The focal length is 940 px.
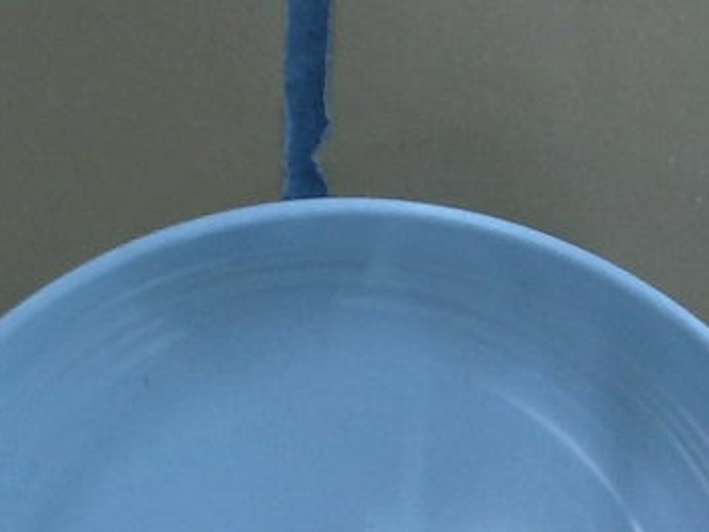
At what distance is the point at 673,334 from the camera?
173 millimetres

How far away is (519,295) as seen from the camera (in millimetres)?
179

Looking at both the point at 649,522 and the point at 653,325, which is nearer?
the point at 653,325

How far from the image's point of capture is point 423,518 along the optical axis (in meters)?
0.193

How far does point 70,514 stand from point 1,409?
0.091ft

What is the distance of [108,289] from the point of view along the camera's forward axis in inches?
6.70

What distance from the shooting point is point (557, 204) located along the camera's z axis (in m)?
0.196

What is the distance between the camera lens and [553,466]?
195 millimetres

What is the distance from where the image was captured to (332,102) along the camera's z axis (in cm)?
19.1

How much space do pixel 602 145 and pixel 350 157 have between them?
0.169 ft

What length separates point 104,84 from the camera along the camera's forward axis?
0.187 m

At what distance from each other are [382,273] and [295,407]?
33 mm

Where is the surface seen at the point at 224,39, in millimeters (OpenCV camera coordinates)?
(-27, -46, 188)

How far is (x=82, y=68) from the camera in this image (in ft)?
0.611

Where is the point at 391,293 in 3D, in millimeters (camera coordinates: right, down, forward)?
(7, 5, 184)

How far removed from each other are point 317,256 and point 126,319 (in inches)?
1.50

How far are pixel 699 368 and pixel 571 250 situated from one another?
3.2cm

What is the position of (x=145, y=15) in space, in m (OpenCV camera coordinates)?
(-0.043, -0.051, 0.187)
